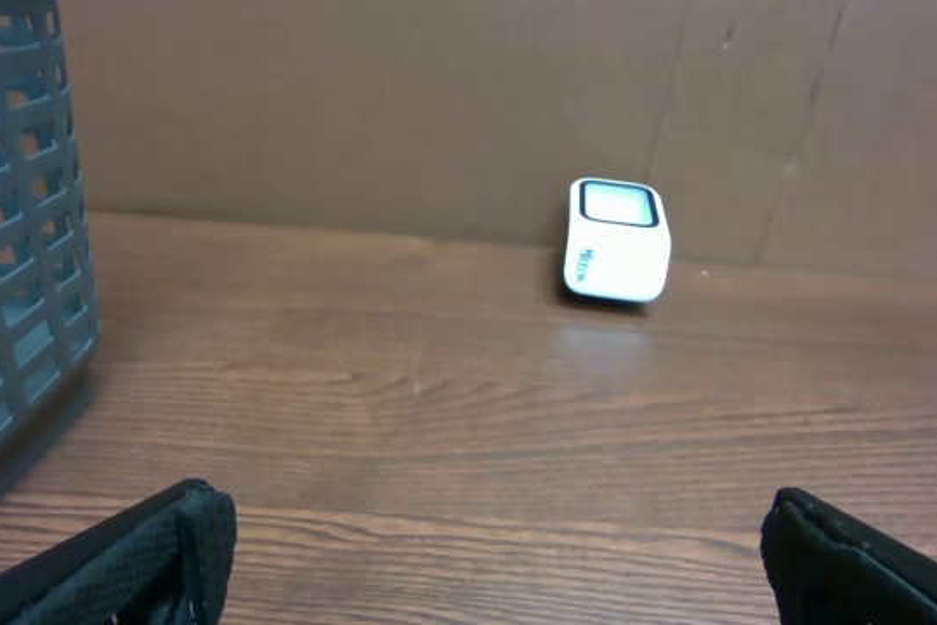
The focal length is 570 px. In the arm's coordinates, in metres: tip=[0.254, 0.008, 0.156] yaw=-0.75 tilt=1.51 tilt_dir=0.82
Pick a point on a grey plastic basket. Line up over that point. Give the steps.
Grey plastic basket: pixel (18, 327)
Where the gripper would land: below the picture
Offset right in the picture ≈ -0.220 m
Offset up in the picture ≈ 0.159 m
Picture right, in the arm's axes = (cos(yaw), sin(yaw)) = (cos(-0.75), sin(-0.75)) = (0.732, -0.682)
Picture up, in the arm's axes = (-sin(yaw), cos(yaw)) = (0.682, 0.732)
Move = offset right × picture right + offset up × picture up = -0.220 × (0.732, -0.682) + 0.159 × (0.682, 0.732) = (-0.053, 0.266) m
Target = tip + move = (0.254, 0.008) + (-0.053, 0.266) = (0.201, 0.274) m
Distance to move = √((-0.053)² + 0.266²) = 0.271 m
Lined up to begin with (within 0.02 m)? 0.271 ≥ 0.02, so no
